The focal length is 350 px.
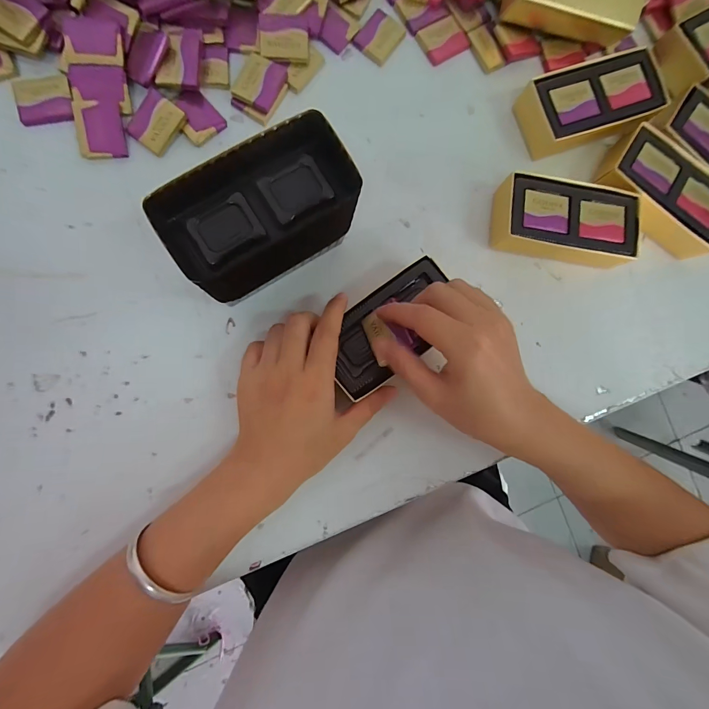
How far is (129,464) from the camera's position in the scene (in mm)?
265

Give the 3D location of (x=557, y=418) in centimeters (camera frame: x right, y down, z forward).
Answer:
(13.9, 4.4, 24.3)

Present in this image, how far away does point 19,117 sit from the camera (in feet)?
0.875

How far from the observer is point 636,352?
1.050 feet

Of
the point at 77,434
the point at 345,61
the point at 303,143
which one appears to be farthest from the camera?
the point at 345,61

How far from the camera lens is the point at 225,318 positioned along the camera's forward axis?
0.915 ft

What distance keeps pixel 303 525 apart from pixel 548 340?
0.260m

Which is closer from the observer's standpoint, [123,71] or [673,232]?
[123,71]

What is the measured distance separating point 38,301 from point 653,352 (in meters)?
0.509

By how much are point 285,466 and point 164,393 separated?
0.114m

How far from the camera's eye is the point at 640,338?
32.0 centimetres

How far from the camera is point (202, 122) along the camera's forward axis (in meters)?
0.283

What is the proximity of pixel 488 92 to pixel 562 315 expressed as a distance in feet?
0.700

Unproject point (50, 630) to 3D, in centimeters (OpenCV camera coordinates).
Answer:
(-18.4, 16.7, 21.4)

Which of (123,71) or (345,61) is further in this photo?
(345,61)

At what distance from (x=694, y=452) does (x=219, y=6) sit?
59.97 inches

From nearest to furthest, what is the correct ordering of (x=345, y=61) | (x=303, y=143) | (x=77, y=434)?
(x=303, y=143) < (x=77, y=434) < (x=345, y=61)

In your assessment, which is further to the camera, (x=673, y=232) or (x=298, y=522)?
(x=673, y=232)

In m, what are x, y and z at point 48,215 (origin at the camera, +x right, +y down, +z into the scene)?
(-0.231, -0.105, 0.267)

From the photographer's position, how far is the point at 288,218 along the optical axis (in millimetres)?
220

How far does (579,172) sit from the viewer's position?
323 mm

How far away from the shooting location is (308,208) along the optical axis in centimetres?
22.2

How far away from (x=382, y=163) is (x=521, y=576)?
324 mm
